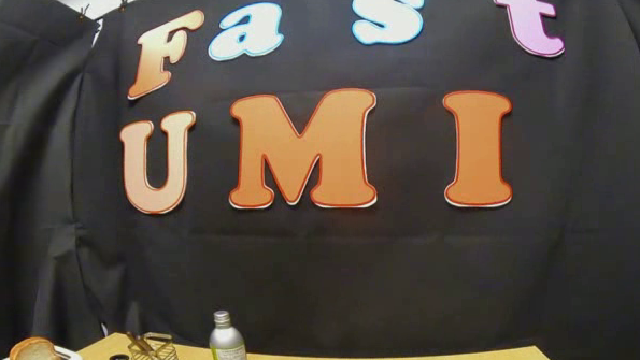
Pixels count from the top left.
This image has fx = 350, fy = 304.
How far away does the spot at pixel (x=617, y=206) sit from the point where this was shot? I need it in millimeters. about 647 millimeters
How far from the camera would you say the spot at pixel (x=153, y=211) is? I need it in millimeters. about 981 millimeters
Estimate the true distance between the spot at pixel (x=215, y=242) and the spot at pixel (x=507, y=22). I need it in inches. about 40.6 inches
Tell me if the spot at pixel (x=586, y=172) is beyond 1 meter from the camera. nope
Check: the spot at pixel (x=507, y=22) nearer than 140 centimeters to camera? yep
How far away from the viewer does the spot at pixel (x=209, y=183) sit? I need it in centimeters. about 92.0 centimeters
